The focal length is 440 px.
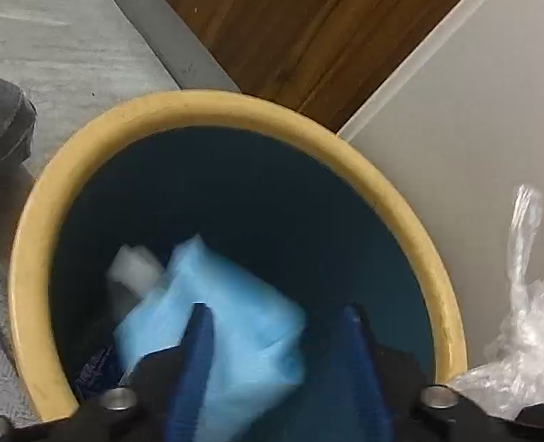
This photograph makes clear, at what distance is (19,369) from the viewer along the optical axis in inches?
5.07

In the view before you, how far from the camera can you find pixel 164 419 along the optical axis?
7.4 centimetres

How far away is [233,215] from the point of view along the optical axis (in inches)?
12.75

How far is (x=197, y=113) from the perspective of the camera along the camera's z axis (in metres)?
0.246

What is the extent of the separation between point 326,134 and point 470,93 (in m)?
0.104

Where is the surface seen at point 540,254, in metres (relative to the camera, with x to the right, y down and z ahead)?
(0.190, 0.024, 0.265)

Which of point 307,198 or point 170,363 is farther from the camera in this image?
point 307,198

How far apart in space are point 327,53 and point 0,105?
1.090 ft

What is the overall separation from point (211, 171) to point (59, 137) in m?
0.317

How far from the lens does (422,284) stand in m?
0.279

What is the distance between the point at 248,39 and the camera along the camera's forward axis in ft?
1.672

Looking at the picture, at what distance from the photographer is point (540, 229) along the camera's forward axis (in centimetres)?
26.0

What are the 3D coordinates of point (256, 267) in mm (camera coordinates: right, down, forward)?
(-13, 39, 361)

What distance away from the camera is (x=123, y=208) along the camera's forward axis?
0.253m

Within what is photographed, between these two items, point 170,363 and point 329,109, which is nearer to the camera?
point 170,363

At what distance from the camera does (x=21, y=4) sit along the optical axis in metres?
0.568

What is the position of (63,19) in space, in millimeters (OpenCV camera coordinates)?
(-344, -328, 598)

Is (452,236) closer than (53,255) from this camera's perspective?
No

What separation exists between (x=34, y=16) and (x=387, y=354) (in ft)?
2.368

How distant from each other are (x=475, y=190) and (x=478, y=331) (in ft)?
0.390

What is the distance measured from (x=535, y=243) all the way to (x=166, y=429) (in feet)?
0.929

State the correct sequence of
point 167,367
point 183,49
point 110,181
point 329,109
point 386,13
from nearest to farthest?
point 167,367 < point 110,181 < point 386,13 < point 329,109 < point 183,49

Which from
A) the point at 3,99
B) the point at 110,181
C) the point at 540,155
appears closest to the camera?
the point at 110,181
